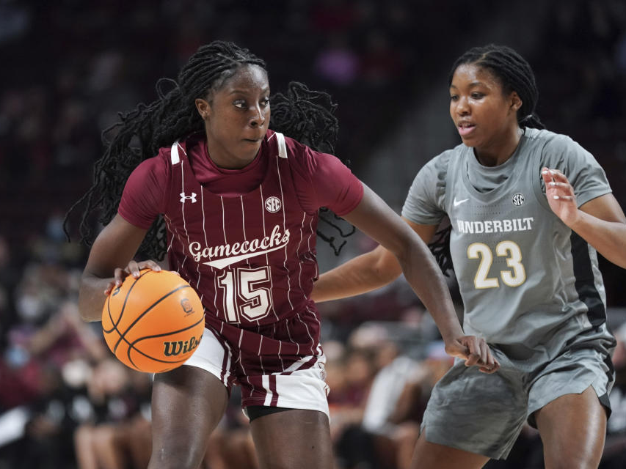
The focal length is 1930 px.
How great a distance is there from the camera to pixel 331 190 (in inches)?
285

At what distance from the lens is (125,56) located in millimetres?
27428

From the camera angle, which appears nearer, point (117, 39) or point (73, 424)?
point (73, 424)

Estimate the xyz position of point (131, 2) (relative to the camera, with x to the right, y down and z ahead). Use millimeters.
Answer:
(-2768, -3547, 29475)

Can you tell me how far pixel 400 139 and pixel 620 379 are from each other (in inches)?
524

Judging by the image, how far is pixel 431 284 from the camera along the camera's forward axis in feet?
24.4

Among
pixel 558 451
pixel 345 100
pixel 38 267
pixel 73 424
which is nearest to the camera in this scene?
pixel 558 451

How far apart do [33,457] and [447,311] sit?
417 inches

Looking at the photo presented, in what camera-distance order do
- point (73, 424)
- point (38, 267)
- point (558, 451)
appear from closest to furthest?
point (558, 451) → point (73, 424) → point (38, 267)

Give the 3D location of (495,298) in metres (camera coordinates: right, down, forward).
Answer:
(0.73, 0.26, 7.69)

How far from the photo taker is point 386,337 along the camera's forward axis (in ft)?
61.0

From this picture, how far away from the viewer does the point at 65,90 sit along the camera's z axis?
27.1 metres

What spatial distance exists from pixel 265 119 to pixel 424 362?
30.5 feet

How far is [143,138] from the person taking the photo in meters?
8.04

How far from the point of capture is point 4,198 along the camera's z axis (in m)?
24.7

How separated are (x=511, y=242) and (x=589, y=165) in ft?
1.51

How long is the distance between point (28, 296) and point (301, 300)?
13.9 metres

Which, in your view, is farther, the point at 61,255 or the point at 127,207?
the point at 61,255

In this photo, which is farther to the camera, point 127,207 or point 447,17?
point 447,17

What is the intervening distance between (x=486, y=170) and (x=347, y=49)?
747 inches

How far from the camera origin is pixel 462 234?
7815mm

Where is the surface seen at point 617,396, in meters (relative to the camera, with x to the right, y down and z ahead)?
(2.09, 1.11, 13.23)

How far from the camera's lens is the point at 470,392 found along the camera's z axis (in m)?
7.76
